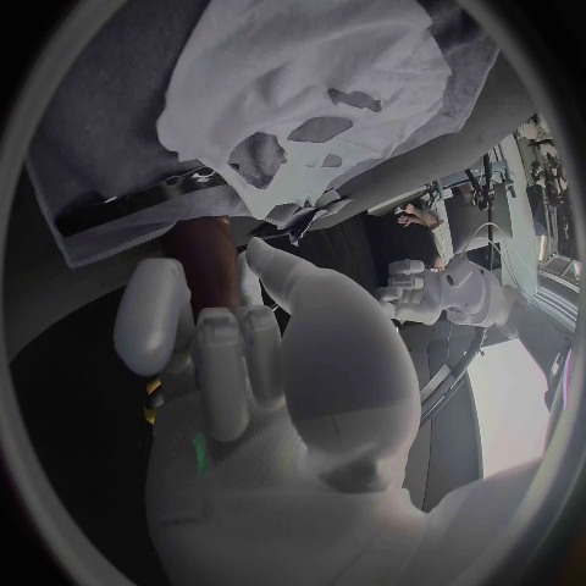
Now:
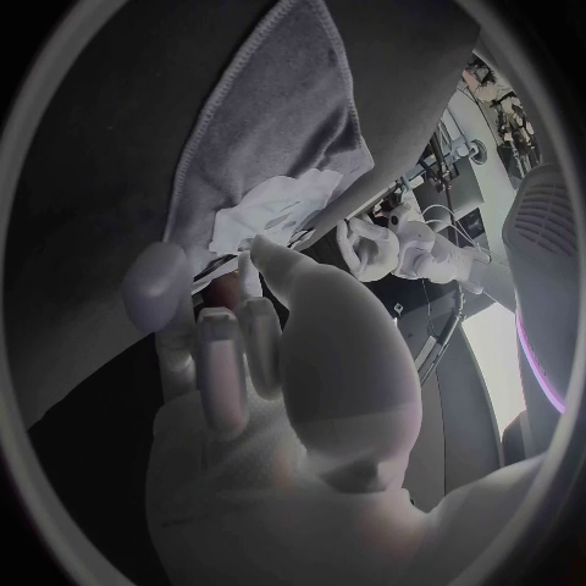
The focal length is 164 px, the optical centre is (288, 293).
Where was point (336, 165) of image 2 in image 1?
[448, 76]
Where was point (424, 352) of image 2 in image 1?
[435, 380]
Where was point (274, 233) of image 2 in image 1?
[309, 160]
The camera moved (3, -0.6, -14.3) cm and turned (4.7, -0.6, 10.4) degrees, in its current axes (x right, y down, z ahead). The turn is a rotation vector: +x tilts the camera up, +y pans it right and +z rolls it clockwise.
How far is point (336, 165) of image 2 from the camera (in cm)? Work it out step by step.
Same point in image 1: (448, 76)
Lens distortion: too large to triangulate
Depth by eye ≈ 19.4 cm
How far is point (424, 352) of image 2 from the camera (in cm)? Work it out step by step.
Same point in image 1: (435, 380)
Lens distortion: too large to triangulate
Depth by eye ≈ 59.9 cm
